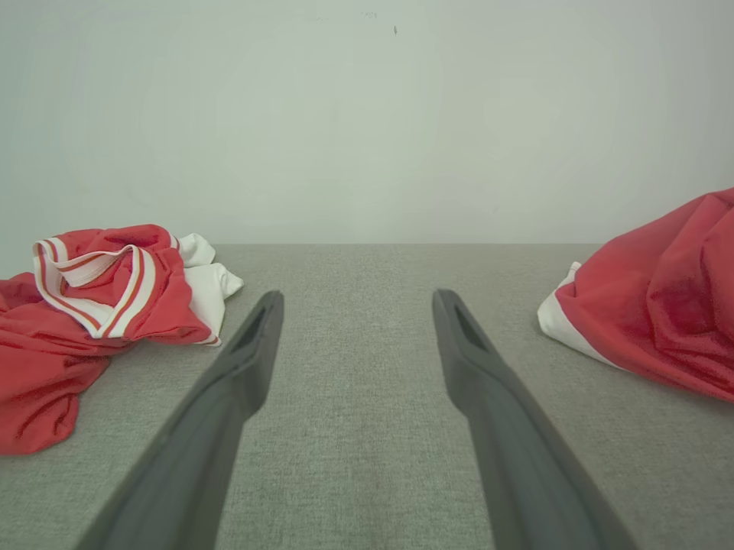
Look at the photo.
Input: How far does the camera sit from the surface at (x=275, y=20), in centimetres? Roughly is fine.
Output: 50 centimetres
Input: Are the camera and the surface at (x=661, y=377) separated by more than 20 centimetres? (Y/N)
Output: Y
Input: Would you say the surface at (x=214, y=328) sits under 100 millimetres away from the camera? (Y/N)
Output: N
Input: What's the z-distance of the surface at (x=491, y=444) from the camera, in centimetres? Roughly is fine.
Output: 7 centimetres
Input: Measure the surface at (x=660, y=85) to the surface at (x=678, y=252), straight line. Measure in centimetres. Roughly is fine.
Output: 48 centimetres
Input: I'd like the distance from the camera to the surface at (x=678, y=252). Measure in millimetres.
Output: 246 millimetres
